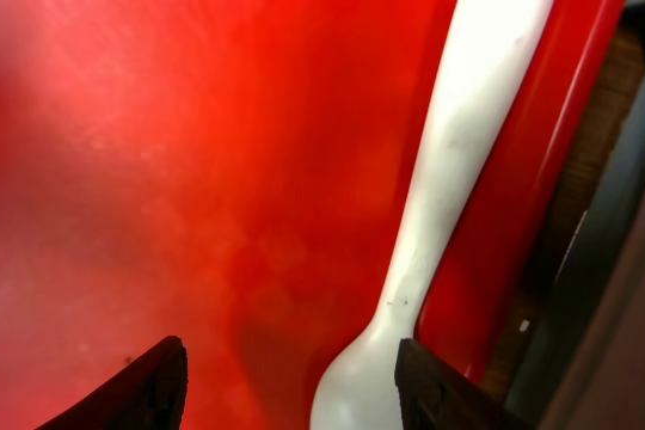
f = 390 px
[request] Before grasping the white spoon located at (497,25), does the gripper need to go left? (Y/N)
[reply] N
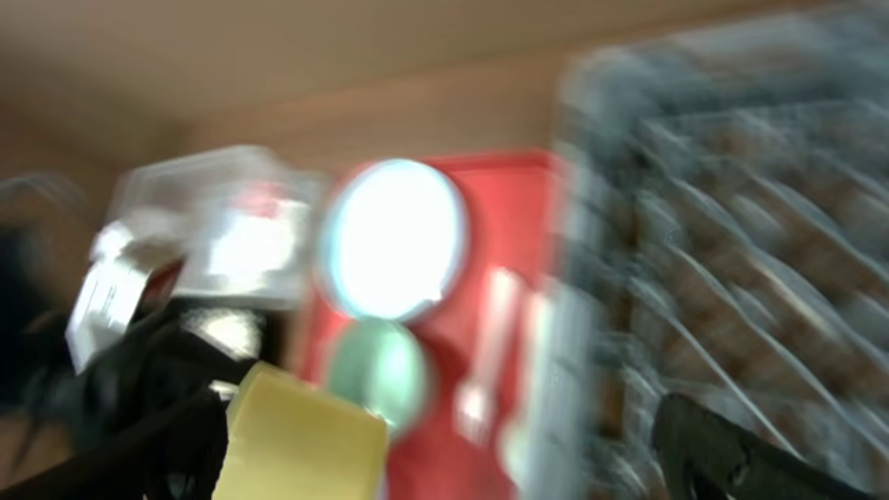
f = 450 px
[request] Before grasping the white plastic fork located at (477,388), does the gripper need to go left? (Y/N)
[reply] N
